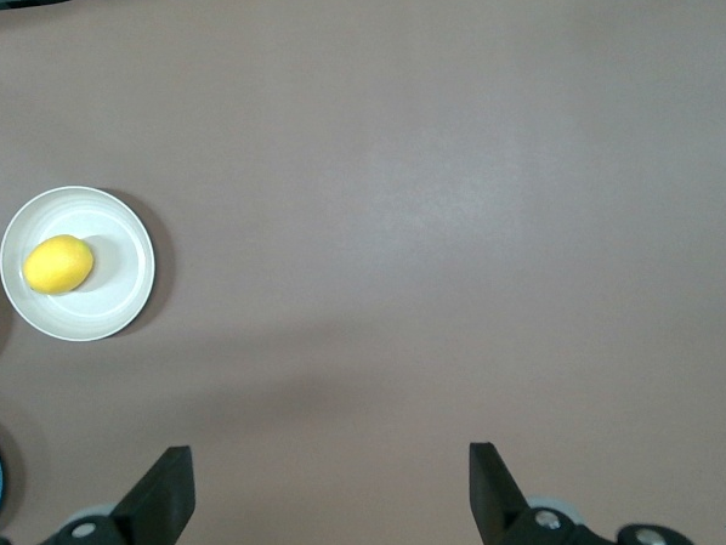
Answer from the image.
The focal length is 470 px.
Estimate, in the real 3D scene, the distance from the point at (383, 185) to the point at (260, 398). ~32.6 centimeters
If I drew a straight line from the point at (97, 226) to the point at (128, 469), how long would it be? ~32.8 centimeters
Checking: how far is the point at (128, 469) from my camera right now? ~62.8 centimeters
